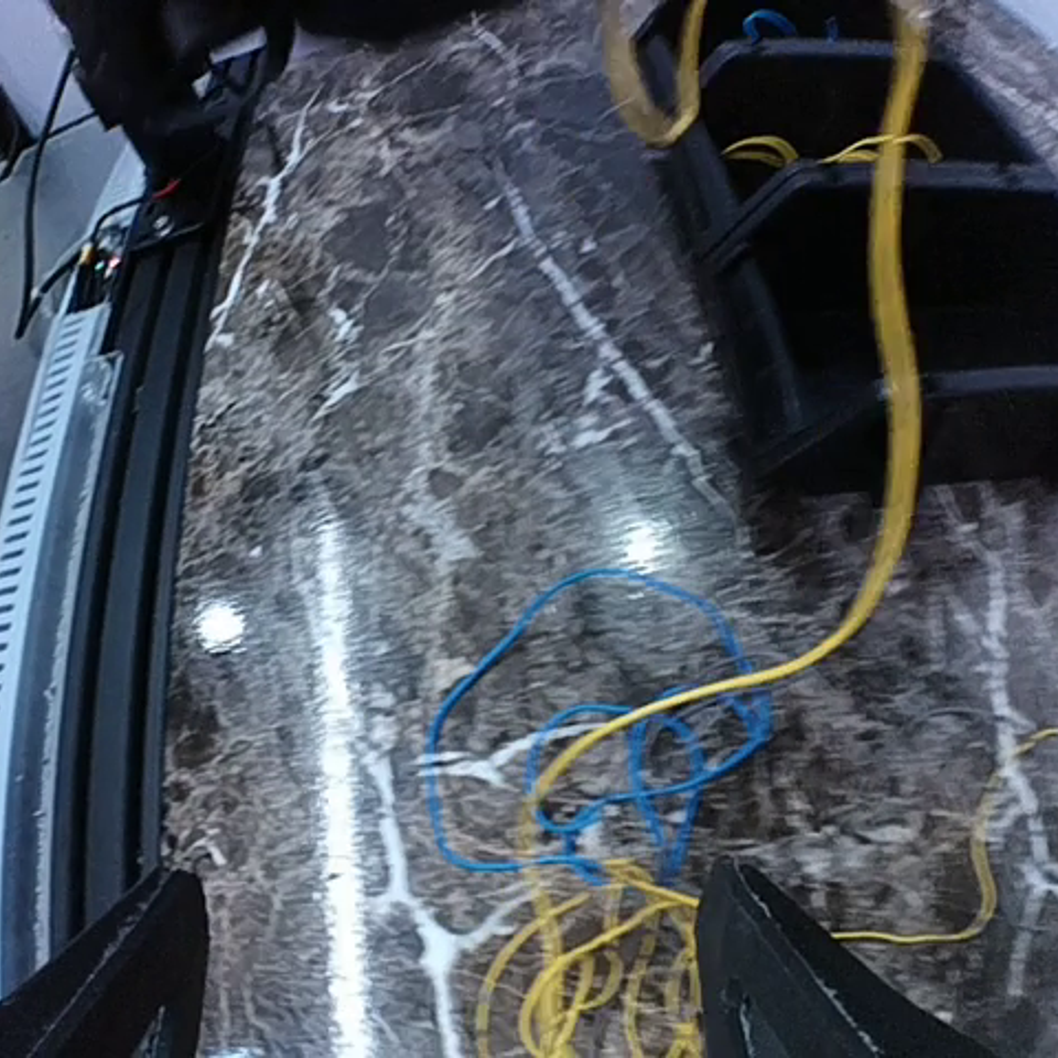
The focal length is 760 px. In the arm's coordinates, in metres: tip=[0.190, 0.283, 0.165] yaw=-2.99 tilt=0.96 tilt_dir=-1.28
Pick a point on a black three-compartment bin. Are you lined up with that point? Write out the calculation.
Black three-compartment bin: at (1039, 347)
Spot straight below the gripper: (545, 911)
Offset right in the image ≈ 0.259 m
Offset up in the image ≈ 0.211 m
Image right, in the arm's axes = (cos(yaw), sin(yaw)) = (cos(-2.99), sin(-2.99)) = (-0.989, -0.151)
Image up, in the arm's axes = (-sin(yaw), cos(yaw)) = (0.151, -0.989)
Move = offset right × image right + offset up × image up = 0.259 × (-0.989, -0.151) + 0.211 × (0.151, -0.989) = (-0.224, -0.248) m
New position = tip + move = (0.190, 0.283) + (-0.224, -0.248) = (-0.034, 0.035) m
Length of the move = √((-0.224)² + (-0.248)²) = 0.334 m
Lined up (within 0.02 m)? 0.334 ≥ 0.02, so no
